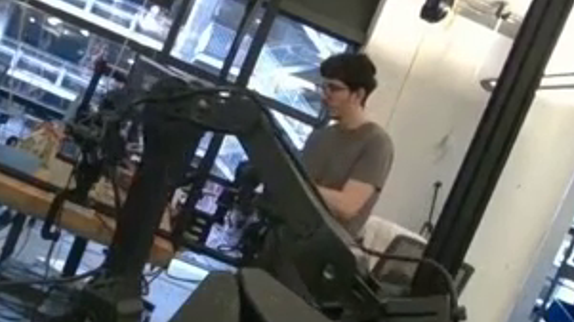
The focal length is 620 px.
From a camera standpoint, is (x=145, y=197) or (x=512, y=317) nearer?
(x=145, y=197)

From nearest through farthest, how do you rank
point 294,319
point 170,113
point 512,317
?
point 294,319 → point 170,113 → point 512,317

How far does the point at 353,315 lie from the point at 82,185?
5.185 feet

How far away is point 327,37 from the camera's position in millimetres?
4603

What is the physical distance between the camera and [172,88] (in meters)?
0.67

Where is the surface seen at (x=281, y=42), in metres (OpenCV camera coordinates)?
(-0.061, -0.850, 4.540)

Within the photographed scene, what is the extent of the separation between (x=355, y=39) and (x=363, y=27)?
12.0 centimetres

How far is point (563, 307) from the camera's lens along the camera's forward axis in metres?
4.31

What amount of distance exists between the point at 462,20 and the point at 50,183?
3538 mm

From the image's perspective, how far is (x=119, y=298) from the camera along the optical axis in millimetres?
672

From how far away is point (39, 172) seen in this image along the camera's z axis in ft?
6.74

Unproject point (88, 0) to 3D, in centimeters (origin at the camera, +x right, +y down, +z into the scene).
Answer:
(-134.8, -109.0, 406.9)

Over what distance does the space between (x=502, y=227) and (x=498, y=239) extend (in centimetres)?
7.1

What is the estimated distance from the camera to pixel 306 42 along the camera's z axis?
4.58 metres

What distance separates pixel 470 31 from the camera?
4683mm

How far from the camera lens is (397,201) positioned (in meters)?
4.66

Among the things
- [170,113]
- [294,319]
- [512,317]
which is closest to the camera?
[294,319]

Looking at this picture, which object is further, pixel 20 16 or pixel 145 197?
pixel 20 16

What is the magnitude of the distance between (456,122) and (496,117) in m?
4.07

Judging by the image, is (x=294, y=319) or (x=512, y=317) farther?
(x=512, y=317)

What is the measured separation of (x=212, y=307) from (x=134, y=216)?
0.63 m

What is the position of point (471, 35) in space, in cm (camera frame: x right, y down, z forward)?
(128.4, -89.1, 468.6)

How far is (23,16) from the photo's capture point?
12.999ft
